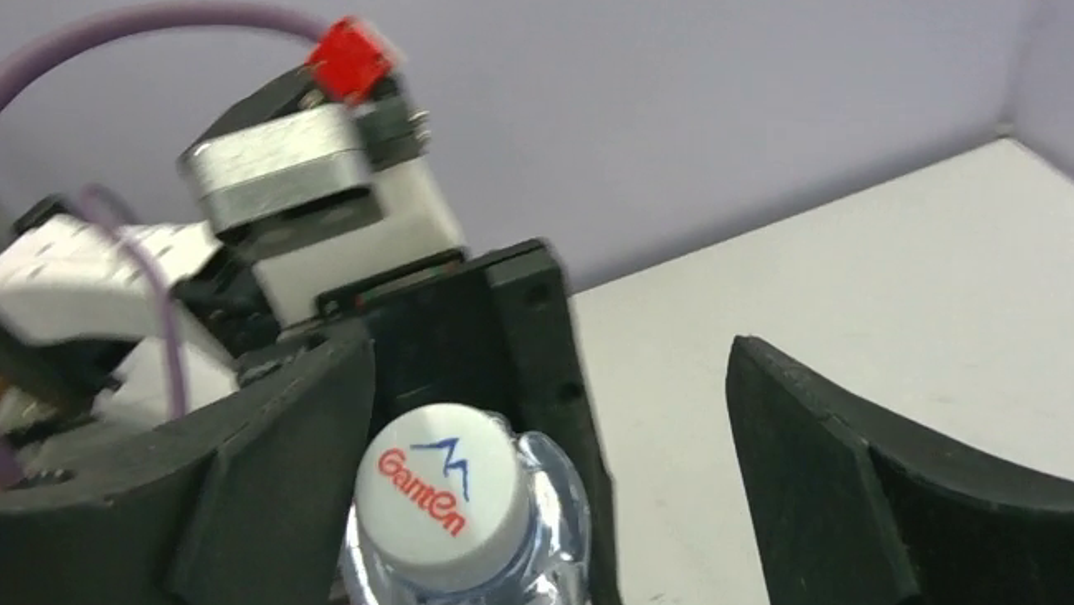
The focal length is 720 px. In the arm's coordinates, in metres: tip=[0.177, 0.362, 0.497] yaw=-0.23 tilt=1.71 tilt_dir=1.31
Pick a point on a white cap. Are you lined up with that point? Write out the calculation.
White cap: pixel (438, 486)
Where the gripper would land if lowered straight down: below the image
Gap right in the image ≈ -0.020 m
Gap up in the image ≈ -0.030 m, ignoring height (the point only appears above the landing spot because of the viewpoint)
Image right, in the arm's axes = (cos(yaw), sin(yaw)) = (cos(-0.23), sin(-0.23)) = (0.974, -0.228)
Image up, in the arm's axes = (-sin(yaw), cos(yaw)) = (0.228, 0.974)
Move = gap right · image right + gap up · image up = -0.020 · (0.974, -0.228) + (-0.030) · (0.228, 0.974) = (-0.026, -0.025) m
New position = tip + move = (0.177, 0.362) + (-0.026, -0.025) = (0.151, 0.337) m
Length of the move = √((-0.026)² + (-0.025)²) = 0.036 m
Lined up (within 0.02 m)? 0.036 ≥ 0.02, so no
